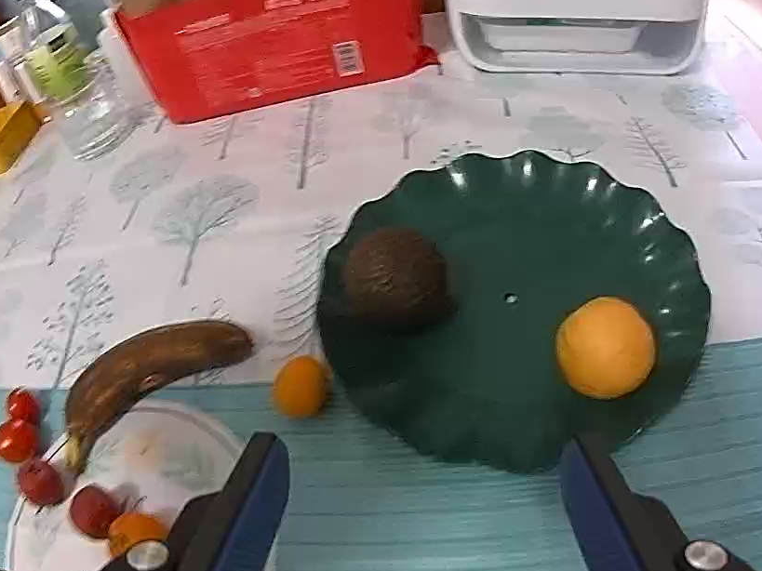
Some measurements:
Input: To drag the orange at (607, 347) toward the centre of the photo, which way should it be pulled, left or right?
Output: Left.
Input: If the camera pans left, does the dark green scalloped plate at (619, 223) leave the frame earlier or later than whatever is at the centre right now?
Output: Earlier.
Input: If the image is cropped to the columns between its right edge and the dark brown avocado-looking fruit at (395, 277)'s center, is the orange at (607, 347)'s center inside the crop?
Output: Yes.
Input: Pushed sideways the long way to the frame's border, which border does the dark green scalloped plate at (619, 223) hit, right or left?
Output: Left.
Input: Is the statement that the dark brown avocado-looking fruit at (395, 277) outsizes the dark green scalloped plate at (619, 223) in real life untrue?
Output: Yes.
